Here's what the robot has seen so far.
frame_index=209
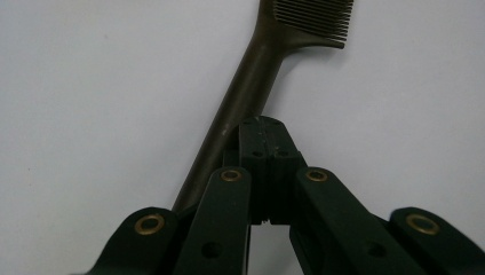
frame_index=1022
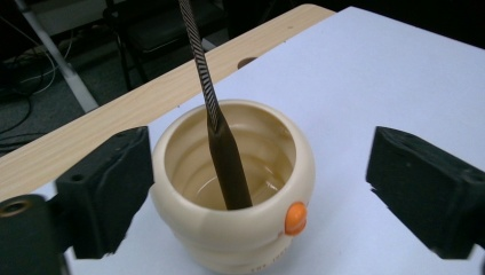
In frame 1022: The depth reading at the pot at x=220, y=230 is 125 mm.
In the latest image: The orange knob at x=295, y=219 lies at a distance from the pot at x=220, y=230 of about 39 mm.
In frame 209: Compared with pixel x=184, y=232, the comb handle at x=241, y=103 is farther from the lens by 42 mm.
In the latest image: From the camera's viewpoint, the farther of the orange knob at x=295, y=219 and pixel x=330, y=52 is pixel x=330, y=52.
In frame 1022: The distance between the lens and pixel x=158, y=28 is 898 mm.
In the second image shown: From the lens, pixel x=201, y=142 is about 188 mm away.
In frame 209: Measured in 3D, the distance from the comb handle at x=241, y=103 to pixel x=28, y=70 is 134 mm.
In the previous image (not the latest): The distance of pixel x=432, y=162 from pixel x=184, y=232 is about 109 mm.
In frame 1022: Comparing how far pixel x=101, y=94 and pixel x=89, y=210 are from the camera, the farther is pixel x=101, y=94.
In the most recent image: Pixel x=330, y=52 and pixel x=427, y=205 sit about 353 mm from each other.
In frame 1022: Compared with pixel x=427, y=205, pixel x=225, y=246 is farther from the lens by 58 mm.
